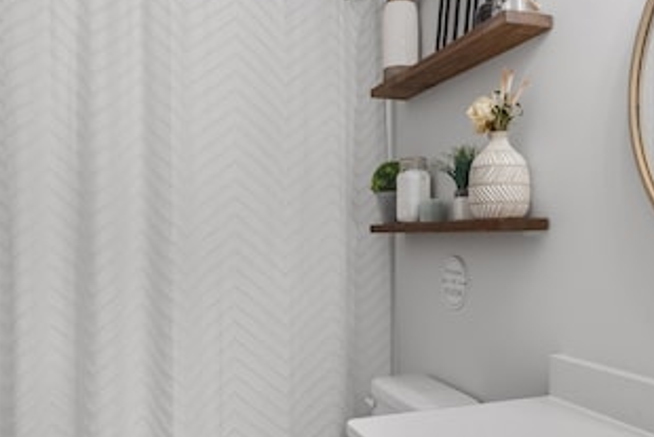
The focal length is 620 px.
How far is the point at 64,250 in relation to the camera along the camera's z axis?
6.30ft

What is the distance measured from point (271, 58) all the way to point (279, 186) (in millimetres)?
428

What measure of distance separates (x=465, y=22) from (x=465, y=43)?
29cm

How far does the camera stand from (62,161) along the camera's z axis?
6.31 feet

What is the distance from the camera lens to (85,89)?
1.95 meters

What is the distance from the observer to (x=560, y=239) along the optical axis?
1.39 metres

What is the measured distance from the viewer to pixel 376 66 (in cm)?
224

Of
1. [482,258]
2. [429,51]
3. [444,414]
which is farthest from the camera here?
[429,51]

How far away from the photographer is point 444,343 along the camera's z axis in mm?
1886

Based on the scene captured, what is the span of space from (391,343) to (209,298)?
0.68 m

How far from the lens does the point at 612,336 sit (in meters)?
1.22

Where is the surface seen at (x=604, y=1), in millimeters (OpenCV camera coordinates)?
(591, -459, 1277)

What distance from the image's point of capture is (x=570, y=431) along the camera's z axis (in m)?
1.12

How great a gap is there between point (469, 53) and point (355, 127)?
0.67 metres

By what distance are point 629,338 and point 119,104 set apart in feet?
5.19

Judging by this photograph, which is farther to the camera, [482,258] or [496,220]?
[482,258]

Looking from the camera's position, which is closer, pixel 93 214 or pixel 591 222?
pixel 591 222

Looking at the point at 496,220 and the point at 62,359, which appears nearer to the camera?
the point at 496,220

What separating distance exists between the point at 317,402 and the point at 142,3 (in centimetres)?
141

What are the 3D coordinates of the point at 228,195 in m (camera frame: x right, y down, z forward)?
(-0.31, -0.07, 2.05)

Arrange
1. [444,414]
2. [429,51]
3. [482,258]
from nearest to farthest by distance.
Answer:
[444,414] → [482,258] → [429,51]

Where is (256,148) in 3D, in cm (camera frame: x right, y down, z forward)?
(-22, -23, 208)

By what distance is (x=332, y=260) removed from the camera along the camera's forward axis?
2.14 m
